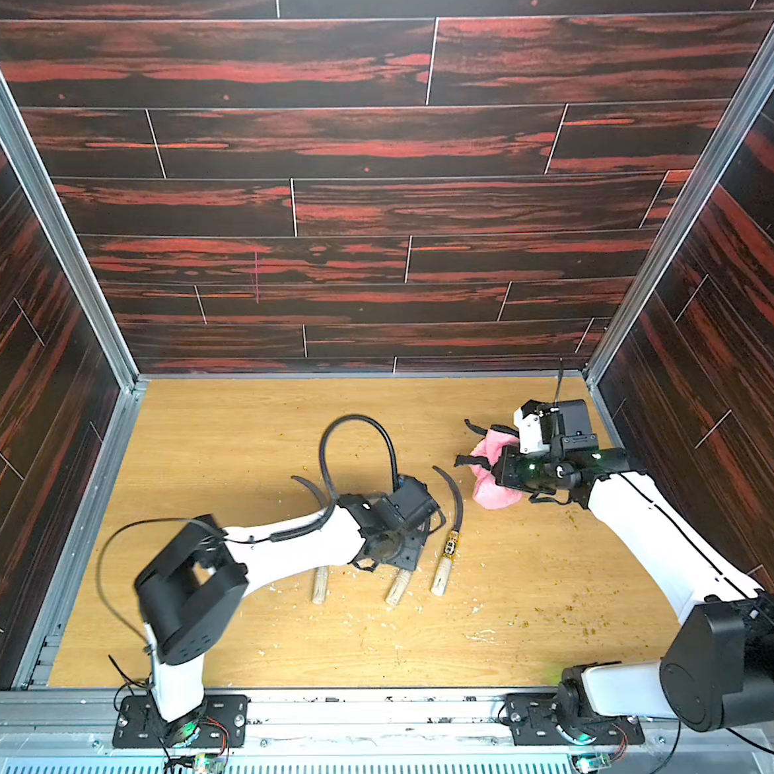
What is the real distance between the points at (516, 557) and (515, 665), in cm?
19.6
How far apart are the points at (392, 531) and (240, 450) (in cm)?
55.0
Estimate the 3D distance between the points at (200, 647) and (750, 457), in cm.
87.0
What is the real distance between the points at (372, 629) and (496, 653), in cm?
21.2
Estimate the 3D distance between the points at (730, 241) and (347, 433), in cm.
78.3
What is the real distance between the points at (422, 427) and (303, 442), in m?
0.280
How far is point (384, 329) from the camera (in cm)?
113.1
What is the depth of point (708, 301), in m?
0.869
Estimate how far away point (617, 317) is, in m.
1.102
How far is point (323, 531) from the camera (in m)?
0.566
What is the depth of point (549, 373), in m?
1.251
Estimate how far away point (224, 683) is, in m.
0.793
